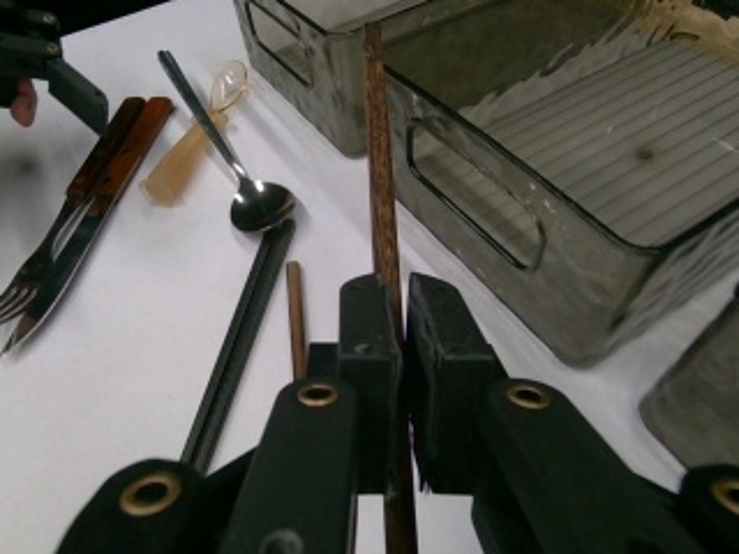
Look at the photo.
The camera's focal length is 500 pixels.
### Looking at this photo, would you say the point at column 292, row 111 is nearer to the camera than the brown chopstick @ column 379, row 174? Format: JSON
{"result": false}

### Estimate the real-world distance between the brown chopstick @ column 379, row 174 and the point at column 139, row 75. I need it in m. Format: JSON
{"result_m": 0.353}

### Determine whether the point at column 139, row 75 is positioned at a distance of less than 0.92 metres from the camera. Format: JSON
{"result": true}

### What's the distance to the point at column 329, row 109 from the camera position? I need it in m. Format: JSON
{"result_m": 0.288}

